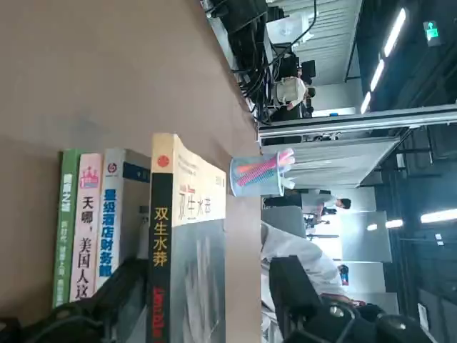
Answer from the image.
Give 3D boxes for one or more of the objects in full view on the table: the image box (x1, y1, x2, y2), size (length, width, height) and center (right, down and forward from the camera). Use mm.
- pink book: [70, 154, 103, 302], [85, 2, 30], [-93, 32, 165] mm

